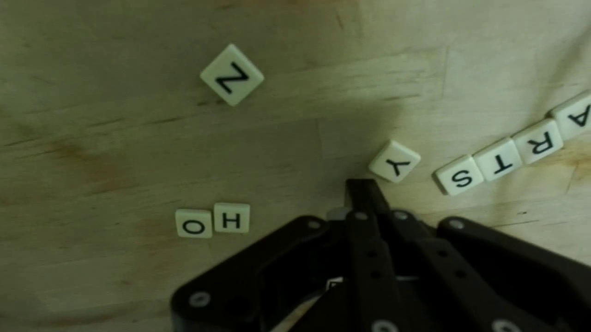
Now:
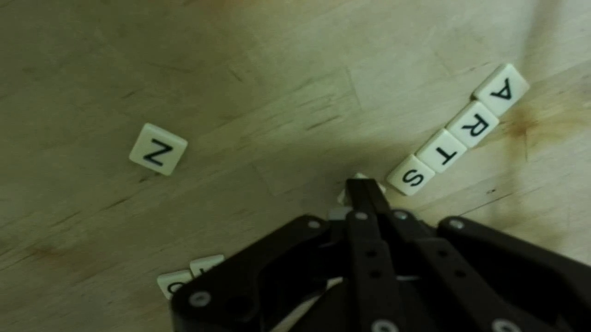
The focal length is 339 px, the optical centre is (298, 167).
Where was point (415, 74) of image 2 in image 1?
[507, 74]
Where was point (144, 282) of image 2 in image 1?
[160, 212]
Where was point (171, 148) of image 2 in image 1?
[246, 78]
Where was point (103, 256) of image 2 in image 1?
[129, 172]
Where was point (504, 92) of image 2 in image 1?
[581, 118]
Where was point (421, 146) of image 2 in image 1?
[481, 149]
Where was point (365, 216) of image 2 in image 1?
on the gripper
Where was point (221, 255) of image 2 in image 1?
[248, 205]
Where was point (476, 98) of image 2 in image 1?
[552, 117]
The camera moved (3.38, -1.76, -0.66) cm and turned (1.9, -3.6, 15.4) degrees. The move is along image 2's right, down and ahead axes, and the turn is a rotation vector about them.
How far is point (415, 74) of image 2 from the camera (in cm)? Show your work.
In image 1: (507, 74)
Lens distortion: small
Corrected for the turn = (507, 74) rotated by (-1.9, 3.6, -15.4) degrees = (503, 26)
Parallax in x = 503 − 415 = 88 px
Pixels from centre = 503 − 298 = 205 px
Depth = (focal length × move right − pixels from centre × move ahead) / parallax = (339 × 3.38 − 205 × (-0.66)) / 88 = (1145.82 − (-135.3)) / 88 = 1281.12 / 88 = 14.6 cm
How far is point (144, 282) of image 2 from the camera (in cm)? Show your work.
In image 1: (160, 212)
Lens distortion: small
Corrected for the turn = (160, 212) rotated by (-1.9, 3.6, -15.4) degrees = (201, 254)
Parallax in x = 201 − 144 = 57 px
Pixels from centre = 201 − 298 = -97 px
Depth = (focal length × move right − pixels from centre × move ahead) / parallax = (339 × 3.38 − (-97) × (-0.66)) / 57 = (1145.82 − 64.02) / 57 = 1081.8 / 57 = 19.0 cm
